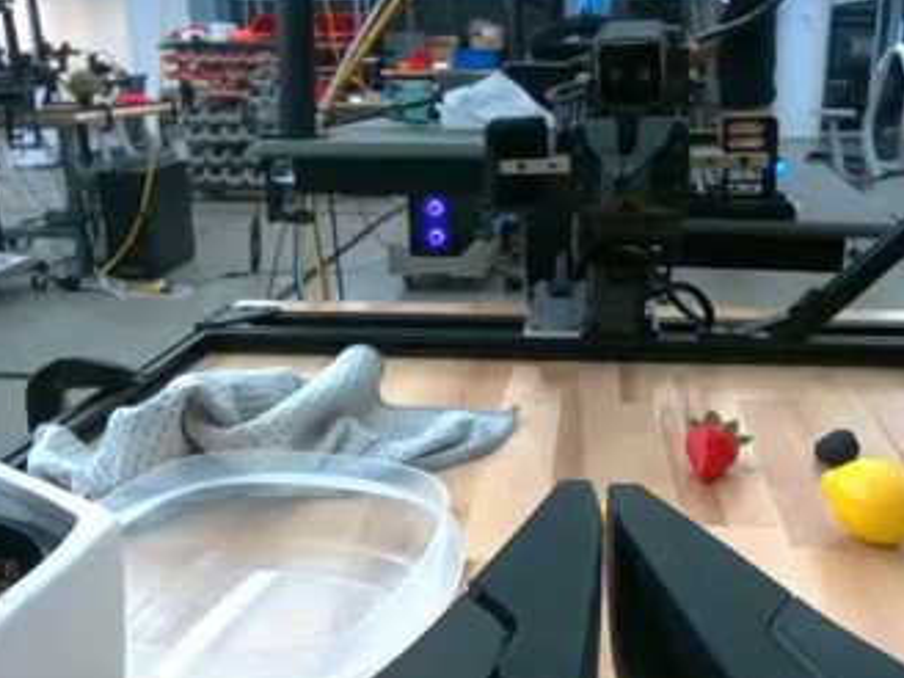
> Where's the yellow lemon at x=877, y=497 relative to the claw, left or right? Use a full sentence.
To bring the tool in line with the yellow lemon at x=877, y=497, nudge it right.
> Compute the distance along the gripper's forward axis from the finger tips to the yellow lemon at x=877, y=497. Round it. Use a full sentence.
Projected onto the approach axis, the distance from the fingertips to the yellow lemon at x=877, y=497 comes to 14in.
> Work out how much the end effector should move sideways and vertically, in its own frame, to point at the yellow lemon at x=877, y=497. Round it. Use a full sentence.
To center the yellow lemon at x=877, y=497 on the tool axis, the gripper moves 7in right and 7in down.
